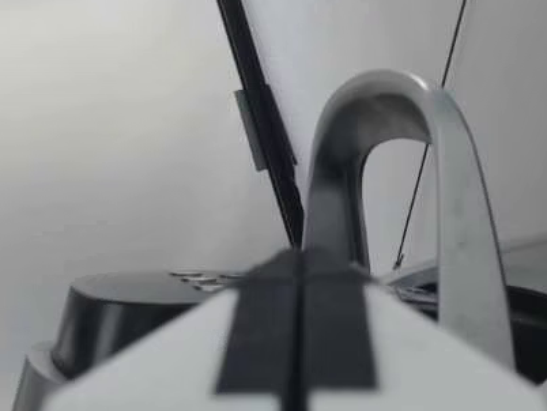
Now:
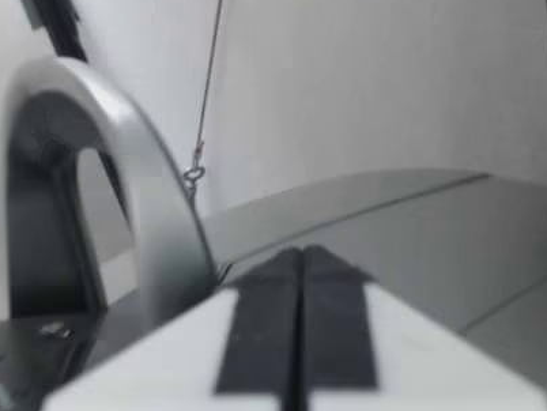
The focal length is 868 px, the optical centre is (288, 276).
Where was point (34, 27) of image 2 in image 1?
[259, 169]
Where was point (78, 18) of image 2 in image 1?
[295, 160]
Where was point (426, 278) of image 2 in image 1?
out of view
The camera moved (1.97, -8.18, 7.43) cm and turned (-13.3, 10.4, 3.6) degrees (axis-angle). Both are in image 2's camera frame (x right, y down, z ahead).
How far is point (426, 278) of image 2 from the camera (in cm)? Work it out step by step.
Match in image 1: out of view, so can't triangulate
Depth by eye ≈ 23.6 cm
